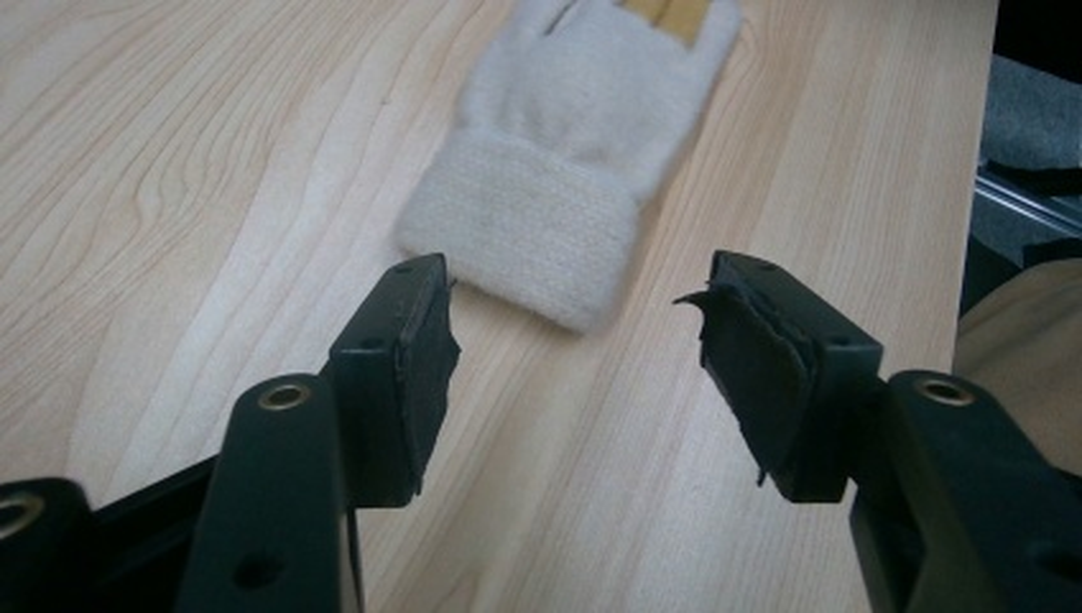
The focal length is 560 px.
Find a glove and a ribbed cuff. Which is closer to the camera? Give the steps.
Glove: pixel (595, 70), depth ~ 20.6 cm
Ribbed cuff: pixel (526, 220), depth ~ 18.3 cm
Comparison: 18.3 < 20.6
Closer to the camera: ribbed cuff
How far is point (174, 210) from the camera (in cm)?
18.9
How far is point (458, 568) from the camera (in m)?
0.154
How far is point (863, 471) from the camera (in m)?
0.076
